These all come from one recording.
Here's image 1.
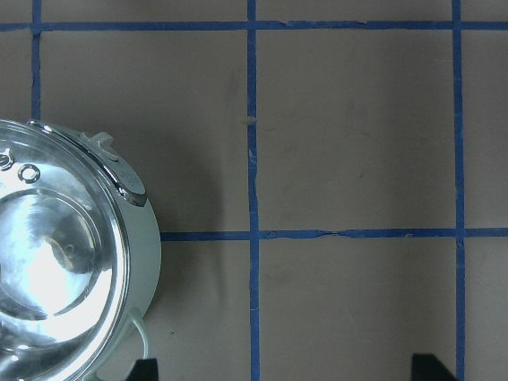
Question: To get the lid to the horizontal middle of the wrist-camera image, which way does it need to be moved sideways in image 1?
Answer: right

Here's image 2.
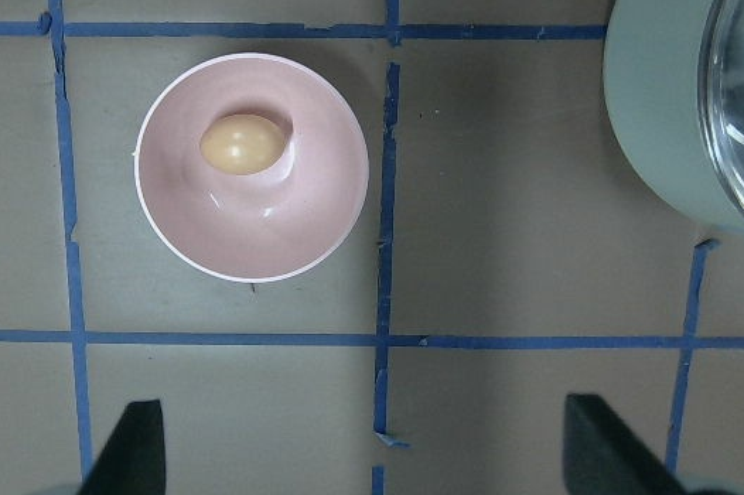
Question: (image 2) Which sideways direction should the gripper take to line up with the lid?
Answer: right

